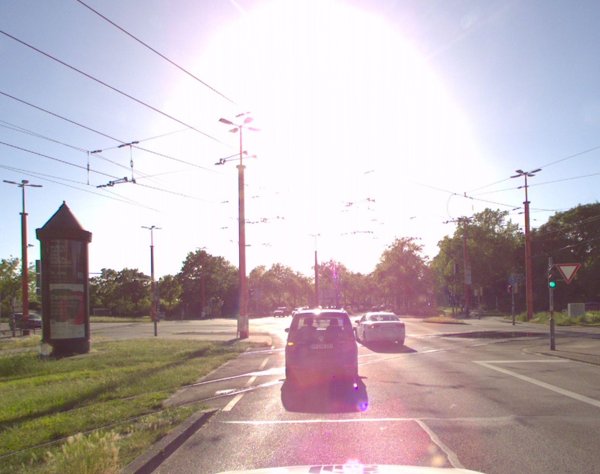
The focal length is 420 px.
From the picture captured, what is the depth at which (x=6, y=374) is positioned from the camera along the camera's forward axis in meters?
10.7

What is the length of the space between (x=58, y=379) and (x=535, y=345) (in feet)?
56.3

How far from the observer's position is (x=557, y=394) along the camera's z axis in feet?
22.9

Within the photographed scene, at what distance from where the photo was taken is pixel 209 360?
42.6 ft

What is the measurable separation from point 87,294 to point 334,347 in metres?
10.9

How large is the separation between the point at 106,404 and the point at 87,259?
10.0m

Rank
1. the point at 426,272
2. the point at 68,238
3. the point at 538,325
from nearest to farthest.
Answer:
the point at 68,238
the point at 538,325
the point at 426,272

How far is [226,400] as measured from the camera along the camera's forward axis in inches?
285

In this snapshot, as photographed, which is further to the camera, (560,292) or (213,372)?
(560,292)

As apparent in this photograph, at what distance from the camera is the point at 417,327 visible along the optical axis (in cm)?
2994

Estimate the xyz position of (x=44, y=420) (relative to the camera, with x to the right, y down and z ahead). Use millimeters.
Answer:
(-3612, 2598, 6046)

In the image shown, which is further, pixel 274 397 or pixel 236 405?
pixel 274 397

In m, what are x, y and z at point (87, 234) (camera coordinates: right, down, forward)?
(-7.51, 0.01, 16.14)

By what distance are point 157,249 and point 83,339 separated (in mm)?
44782

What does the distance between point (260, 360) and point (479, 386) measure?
762 centimetres

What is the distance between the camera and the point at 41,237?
610 inches

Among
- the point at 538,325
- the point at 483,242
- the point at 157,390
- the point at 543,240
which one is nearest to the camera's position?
the point at 157,390

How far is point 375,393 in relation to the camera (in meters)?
7.45

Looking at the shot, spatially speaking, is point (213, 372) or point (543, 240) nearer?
point (213, 372)

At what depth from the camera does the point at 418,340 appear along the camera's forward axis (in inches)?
796

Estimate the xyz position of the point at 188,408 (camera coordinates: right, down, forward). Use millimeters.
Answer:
(-1598, 2455, 5978)

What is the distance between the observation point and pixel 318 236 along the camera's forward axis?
215 feet

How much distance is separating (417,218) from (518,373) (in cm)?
1415
